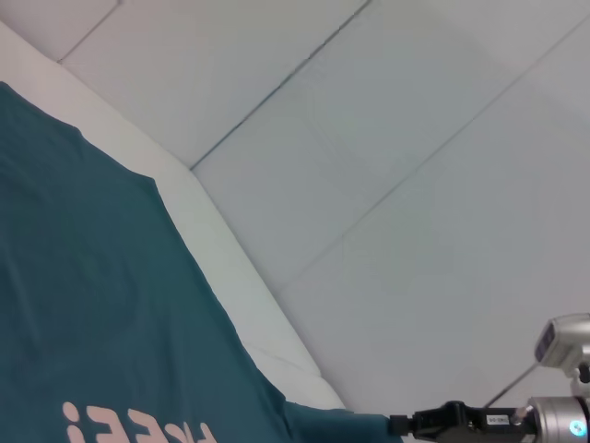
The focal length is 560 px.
Is it the shirt at (82, 304) or point (212, 63) that's farther from the camera? Point (212, 63)
I need the actual distance from point (212, 63) to the shirt at (82, 304), not the on-screen one. 0.755 metres
Point (202, 127) to point (62, 178), how far? 0.622 metres
which one closer to camera, point (230, 51) or point (135, 346)? Point (135, 346)
How far away from the viewer does point (202, 127) sit? 1.197 metres
How far from point (230, 51) is point (482, 348)? 0.709 metres
How far does point (482, 348) lie from the point of view of this shot? 0.852 metres
From where the camera stands, is point (329, 68) or point (62, 178) closer? Point (62, 178)
